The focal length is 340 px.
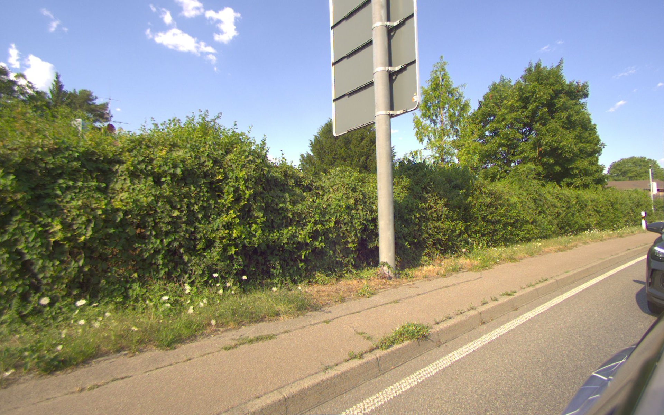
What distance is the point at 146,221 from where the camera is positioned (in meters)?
4.41

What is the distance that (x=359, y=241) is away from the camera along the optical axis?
7.26m

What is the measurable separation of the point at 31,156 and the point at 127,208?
1.10m

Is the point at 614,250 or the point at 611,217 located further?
the point at 611,217

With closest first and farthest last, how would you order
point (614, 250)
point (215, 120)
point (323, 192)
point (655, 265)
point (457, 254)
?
point (655, 265), point (215, 120), point (323, 192), point (457, 254), point (614, 250)

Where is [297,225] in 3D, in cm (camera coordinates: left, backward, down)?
(50, -572, 35)

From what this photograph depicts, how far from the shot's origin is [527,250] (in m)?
9.75

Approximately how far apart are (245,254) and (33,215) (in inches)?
106

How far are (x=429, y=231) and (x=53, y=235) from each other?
6983 mm

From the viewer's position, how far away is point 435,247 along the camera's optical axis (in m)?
8.50

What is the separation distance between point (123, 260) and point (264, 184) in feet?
7.46

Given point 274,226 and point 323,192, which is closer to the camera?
point 274,226

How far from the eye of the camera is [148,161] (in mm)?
4730

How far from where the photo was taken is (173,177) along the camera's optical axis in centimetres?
474

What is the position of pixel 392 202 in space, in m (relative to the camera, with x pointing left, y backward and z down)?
(-1.36, -7.20, -0.03)

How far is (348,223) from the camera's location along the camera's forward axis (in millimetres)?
6487

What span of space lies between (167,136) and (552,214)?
47.1 ft

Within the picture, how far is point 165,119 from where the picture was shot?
19.3 feet

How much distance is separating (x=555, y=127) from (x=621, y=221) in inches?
233

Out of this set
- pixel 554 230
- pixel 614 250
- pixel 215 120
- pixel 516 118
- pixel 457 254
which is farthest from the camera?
pixel 516 118

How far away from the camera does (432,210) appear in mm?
8335

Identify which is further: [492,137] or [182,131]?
[492,137]

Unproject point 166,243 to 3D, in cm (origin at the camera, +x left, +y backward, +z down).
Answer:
(211, -448, 50)
